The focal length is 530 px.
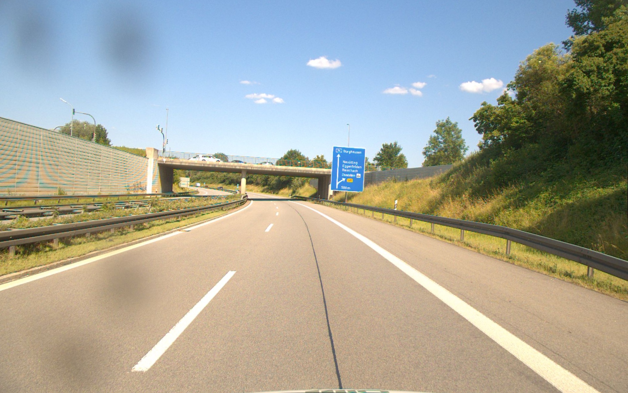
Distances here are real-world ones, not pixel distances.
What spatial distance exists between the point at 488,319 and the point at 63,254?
9791 millimetres

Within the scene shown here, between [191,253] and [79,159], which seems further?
[79,159]

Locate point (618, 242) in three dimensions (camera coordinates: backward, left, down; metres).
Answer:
(-14.65, -8.31, 1.29)

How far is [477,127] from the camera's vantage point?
39.1 m

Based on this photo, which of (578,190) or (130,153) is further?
(130,153)

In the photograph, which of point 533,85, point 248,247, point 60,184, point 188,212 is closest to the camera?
point 248,247

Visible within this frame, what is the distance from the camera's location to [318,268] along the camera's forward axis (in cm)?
1099

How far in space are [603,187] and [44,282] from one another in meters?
18.0

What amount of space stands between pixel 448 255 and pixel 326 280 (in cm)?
506

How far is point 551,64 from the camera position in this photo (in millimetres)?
26330

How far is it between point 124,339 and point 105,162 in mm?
62684

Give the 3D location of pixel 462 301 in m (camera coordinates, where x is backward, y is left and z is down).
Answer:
(-7.68, -2.08, 1.50)

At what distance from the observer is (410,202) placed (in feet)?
137

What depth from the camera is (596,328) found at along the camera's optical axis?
612cm

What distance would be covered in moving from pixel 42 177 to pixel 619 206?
45.4m

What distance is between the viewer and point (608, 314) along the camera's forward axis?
22.4 feet

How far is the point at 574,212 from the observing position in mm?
18574

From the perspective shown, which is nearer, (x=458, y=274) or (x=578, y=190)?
(x=458, y=274)

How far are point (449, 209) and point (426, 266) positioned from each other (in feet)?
67.5

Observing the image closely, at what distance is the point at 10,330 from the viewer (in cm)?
609

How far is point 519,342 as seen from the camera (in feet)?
18.3

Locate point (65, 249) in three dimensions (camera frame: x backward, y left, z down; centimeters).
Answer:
(-1298, 623, 130)

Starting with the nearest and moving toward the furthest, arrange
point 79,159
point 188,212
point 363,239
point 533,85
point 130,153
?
point 363,239 < point 188,212 < point 533,85 < point 79,159 < point 130,153
